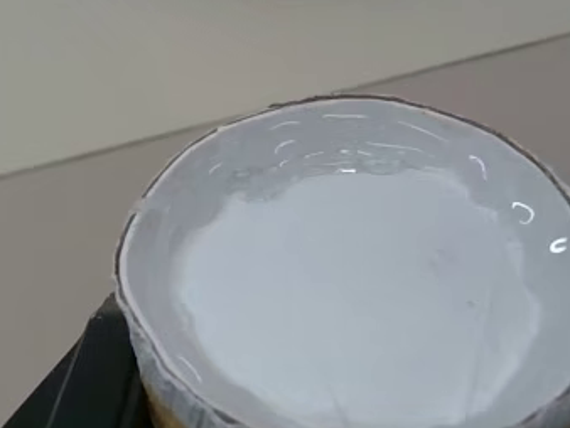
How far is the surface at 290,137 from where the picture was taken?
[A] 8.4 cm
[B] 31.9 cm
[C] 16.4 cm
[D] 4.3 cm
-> A
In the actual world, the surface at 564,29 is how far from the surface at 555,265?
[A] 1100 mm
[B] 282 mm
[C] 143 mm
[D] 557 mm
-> B
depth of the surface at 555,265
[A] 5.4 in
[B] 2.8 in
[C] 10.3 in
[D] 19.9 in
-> B
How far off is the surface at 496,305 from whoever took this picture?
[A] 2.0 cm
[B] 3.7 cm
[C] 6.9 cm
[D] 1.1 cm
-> C
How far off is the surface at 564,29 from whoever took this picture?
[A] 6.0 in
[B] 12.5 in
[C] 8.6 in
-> B
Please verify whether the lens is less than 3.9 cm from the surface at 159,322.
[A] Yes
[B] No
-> B
